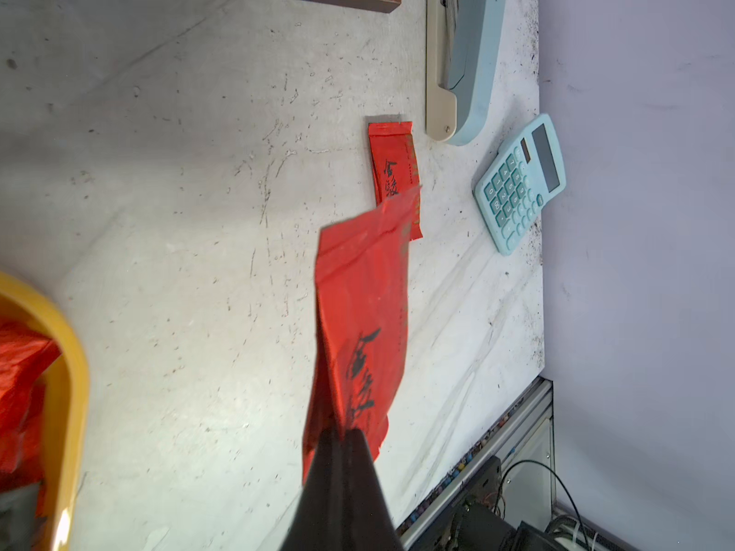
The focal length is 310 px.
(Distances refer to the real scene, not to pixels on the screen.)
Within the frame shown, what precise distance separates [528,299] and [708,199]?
0.764 ft

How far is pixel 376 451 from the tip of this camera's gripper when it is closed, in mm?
24

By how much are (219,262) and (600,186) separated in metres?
0.543

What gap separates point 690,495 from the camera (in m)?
0.516

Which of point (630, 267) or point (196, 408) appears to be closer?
point (196, 408)

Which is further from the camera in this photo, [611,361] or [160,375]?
[611,361]

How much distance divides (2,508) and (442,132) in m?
0.381

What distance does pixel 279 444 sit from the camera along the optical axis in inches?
9.87

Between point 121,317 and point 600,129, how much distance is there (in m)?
0.606

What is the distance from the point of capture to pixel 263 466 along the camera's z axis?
9.53 inches

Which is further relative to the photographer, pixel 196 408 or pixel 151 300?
pixel 196 408

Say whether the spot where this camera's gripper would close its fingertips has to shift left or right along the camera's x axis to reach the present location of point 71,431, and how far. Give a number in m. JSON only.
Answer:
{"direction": "left", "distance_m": 0.111}

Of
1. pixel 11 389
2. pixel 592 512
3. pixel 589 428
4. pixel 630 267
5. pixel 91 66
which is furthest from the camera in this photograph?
pixel 592 512

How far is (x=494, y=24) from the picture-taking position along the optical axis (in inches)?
11.39

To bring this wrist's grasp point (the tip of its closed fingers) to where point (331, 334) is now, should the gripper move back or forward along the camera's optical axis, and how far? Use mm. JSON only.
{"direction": "back", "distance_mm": 17}

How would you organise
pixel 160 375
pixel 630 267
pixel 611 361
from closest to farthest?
1. pixel 160 375
2. pixel 630 267
3. pixel 611 361

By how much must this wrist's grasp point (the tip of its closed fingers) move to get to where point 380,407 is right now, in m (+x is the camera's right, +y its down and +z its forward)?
(0.011, -0.007, 0.011)

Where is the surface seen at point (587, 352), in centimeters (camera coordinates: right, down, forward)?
(37.8, 12.5, 56.8)

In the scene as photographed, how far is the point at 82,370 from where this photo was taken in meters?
0.116

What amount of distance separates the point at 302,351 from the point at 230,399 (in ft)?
0.208

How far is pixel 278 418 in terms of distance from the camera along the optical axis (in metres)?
0.248

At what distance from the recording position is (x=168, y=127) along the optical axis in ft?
0.590

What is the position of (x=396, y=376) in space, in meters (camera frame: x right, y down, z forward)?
(0.010, 0.034, 0.113)

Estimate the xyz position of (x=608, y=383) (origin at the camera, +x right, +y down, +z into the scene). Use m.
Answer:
(0.404, 0.171, 0.557)

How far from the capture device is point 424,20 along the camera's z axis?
1.037 ft

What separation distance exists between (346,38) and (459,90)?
116 mm

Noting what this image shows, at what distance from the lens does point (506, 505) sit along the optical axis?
1.751ft
